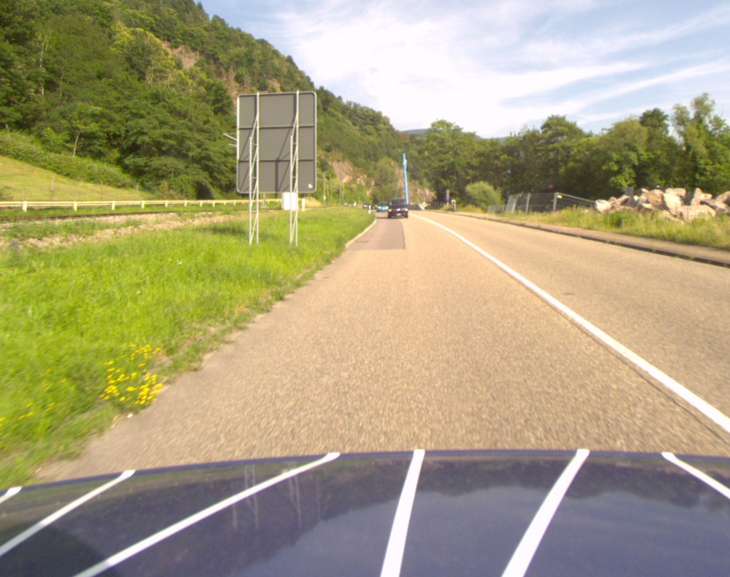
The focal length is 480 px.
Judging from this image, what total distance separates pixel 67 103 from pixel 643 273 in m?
64.7

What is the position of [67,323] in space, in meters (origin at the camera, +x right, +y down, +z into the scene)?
(-3.09, 0.31, 5.68)

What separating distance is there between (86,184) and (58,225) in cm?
3937

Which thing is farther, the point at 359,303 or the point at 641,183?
the point at 641,183

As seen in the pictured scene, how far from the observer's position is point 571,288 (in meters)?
8.84

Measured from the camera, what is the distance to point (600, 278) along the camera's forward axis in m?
9.57

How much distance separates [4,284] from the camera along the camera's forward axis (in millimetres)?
8162

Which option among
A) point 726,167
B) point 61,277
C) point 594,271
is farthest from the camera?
point 726,167

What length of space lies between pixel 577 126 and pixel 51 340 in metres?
67.2

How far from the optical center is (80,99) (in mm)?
60833

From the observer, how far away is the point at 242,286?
860cm

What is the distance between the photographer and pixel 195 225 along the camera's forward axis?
23.5m

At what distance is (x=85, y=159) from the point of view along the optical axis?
55271mm

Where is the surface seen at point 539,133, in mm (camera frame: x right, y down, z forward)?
(24279, -21159, 62014)

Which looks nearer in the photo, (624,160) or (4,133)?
(624,160)

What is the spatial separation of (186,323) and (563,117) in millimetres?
63784

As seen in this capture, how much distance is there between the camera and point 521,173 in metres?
71.3

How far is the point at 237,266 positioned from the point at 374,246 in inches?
322

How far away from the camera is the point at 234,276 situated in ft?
29.8

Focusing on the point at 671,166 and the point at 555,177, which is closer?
the point at 671,166

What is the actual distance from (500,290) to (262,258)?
5.77 meters

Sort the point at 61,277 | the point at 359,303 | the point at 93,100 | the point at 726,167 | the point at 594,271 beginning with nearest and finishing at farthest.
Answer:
1. the point at 359,303
2. the point at 61,277
3. the point at 594,271
4. the point at 726,167
5. the point at 93,100

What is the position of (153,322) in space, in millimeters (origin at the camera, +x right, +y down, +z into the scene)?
(-2458, 349, 6270)
